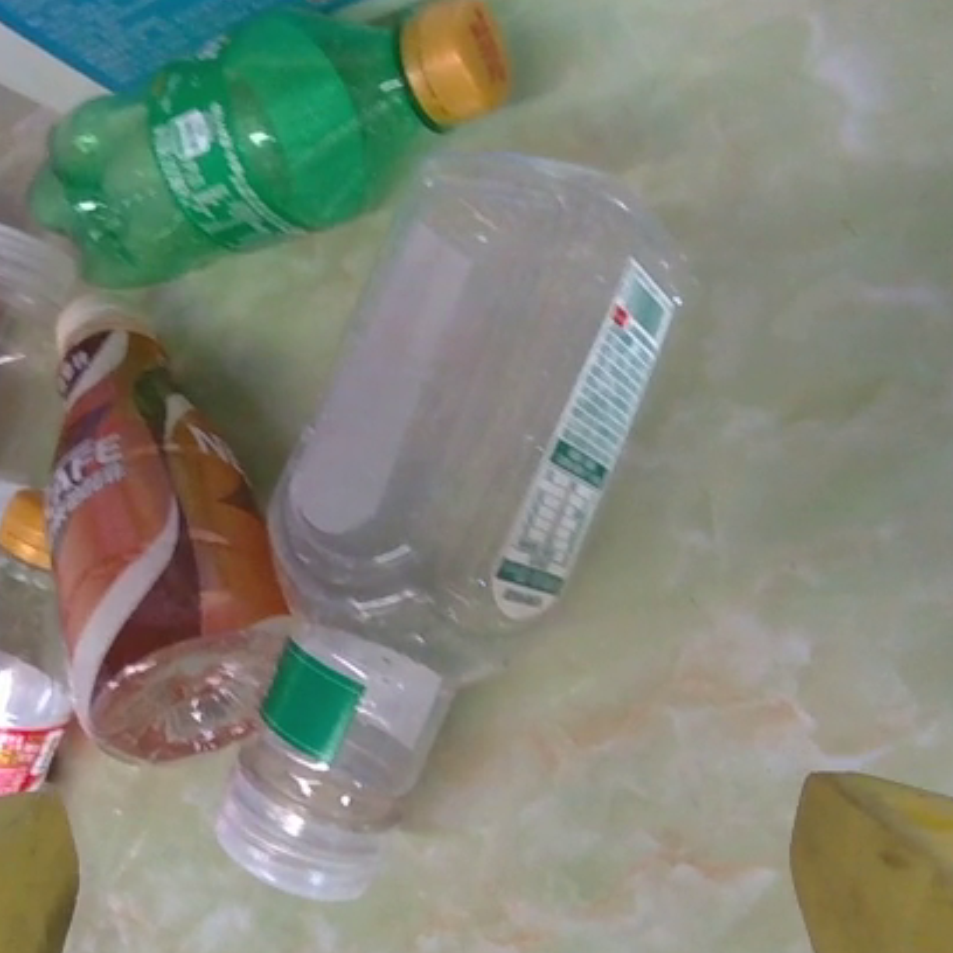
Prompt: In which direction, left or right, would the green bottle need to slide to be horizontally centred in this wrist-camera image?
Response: right

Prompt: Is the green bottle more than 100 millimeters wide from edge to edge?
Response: no

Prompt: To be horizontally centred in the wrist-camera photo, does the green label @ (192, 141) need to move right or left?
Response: right

